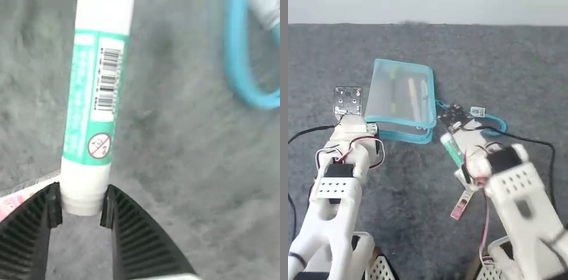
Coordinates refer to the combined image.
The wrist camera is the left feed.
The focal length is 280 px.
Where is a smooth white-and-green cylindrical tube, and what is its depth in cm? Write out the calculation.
Position in the image: (97, 106)
Edge pixels: (67, 104), (116, 108)
Size in the image = √((116 - 67)² + (108 - 104)²) = 49 px
Physical size ≈ 2.0 cm
Distance = focal length × physical size / size in the image = 280 × 2.0 / 49 = 11.4 cm
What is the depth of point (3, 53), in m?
0.171
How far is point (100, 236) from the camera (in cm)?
20.2
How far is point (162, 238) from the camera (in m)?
0.095
